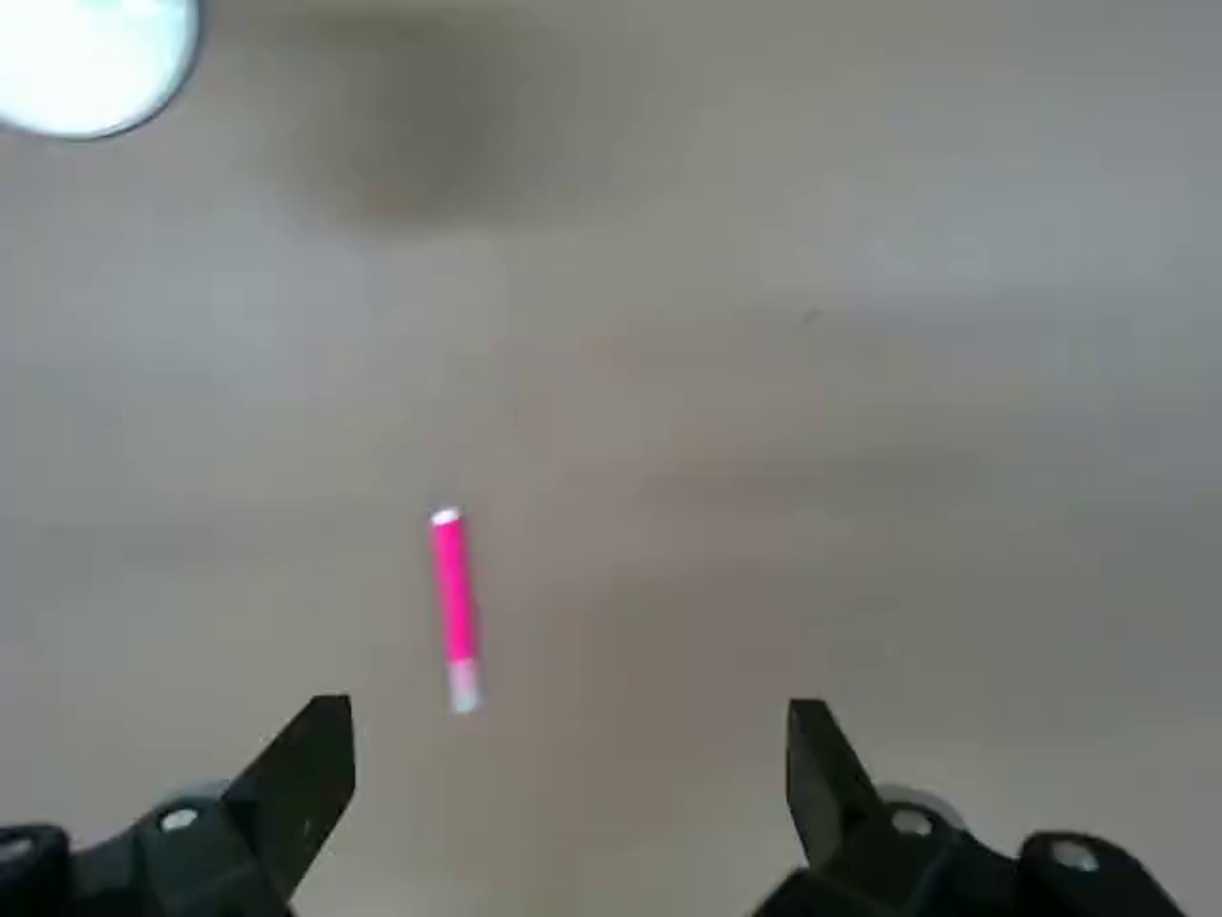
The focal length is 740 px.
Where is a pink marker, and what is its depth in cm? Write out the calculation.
Pixel: (453, 608)
Opposite edges: (446, 509), (468, 711)
Apparent span = sqrt((468 - 446)^2 + (711 - 509)^2) = 203 px
Physical span ≈ 13.5 cm
Distance from the camera = focal length * physical span / apparent span = 740 * 13.5 / 203 = 49.2 cm
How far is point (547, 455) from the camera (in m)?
0.453
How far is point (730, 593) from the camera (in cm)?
47.7
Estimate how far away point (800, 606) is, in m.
0.481
